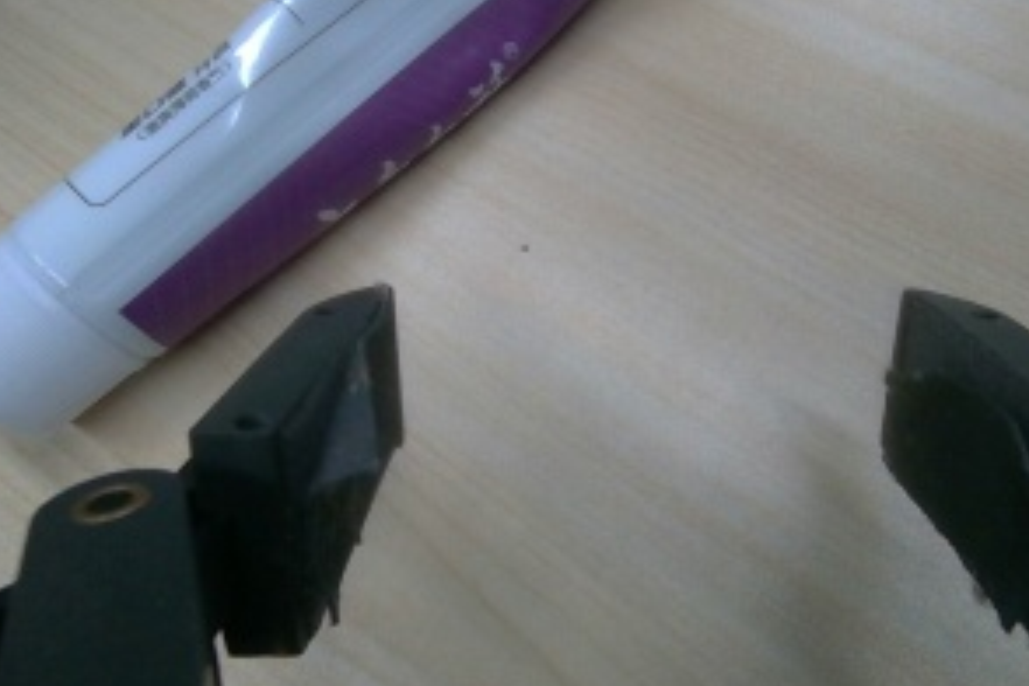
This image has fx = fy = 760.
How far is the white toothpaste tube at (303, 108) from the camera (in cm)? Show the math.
True size ≈ 3.5 cm
Edge pixels: (238, 32), (371, 189)
Apparent size = √((371 - 238)² + (189 - 32)²) = 206 px
Distance = focal length × true size / apparent size = 760 × 3.5 / 206 = 12.9 cm
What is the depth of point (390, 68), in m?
0.137
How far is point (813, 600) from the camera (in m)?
0.116
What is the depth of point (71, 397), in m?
0.127
